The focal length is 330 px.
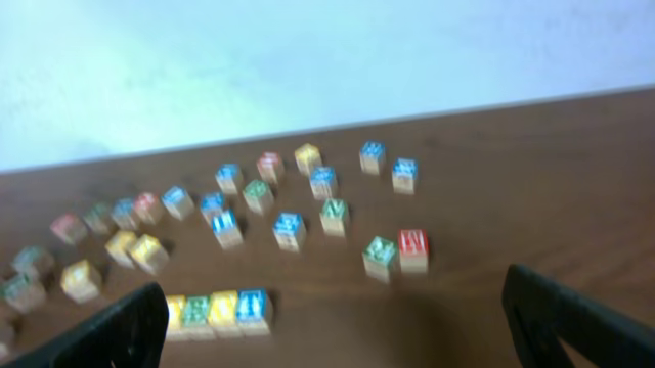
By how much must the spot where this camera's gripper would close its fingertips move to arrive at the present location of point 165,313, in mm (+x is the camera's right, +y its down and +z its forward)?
(-46, 3, 1)

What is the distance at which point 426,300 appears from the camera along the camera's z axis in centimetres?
34.7

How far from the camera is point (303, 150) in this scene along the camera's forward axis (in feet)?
1.742

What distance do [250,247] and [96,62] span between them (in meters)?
0.432

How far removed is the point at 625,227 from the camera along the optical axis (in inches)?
14.43

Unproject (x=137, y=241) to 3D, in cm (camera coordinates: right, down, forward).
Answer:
(-25.8, 8.2, 45.6)

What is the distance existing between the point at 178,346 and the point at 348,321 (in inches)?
7.37

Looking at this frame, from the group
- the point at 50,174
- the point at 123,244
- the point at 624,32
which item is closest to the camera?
the point at 123,244

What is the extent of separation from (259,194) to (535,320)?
1.380 ft

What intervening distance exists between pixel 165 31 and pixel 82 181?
0.346 meters

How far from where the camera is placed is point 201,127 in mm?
642

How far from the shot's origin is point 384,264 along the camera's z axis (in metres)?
0.355

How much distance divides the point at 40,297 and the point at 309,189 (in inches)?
15.38

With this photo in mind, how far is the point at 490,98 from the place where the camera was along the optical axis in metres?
0.573

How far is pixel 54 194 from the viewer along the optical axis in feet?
2.058

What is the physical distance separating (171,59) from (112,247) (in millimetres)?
316

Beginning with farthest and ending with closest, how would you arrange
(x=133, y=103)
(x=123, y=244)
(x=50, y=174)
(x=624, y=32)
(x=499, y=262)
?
(x=50, y=174)
(x=133, y=103)
(x=624, y=32)
(x=123, y=244)
(x=499, y=262)

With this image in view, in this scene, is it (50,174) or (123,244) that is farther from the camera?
(50,174)

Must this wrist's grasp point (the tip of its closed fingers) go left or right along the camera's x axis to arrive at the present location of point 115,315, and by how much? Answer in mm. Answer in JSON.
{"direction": "left", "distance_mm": 47}

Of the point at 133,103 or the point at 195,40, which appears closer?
the point at 195,40

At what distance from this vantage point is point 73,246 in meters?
0.508

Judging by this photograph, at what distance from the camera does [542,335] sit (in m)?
0.081

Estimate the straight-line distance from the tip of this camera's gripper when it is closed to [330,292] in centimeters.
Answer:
29.2

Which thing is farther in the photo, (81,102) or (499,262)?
(81,102)

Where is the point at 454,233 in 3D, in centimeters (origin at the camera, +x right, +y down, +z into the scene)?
(15.8, 6.2, 40.1)

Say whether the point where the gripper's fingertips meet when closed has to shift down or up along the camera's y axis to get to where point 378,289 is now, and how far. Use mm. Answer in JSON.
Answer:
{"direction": "down", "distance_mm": 83}

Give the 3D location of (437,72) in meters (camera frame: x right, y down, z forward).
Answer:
(0.187, -0.183, 0.547)
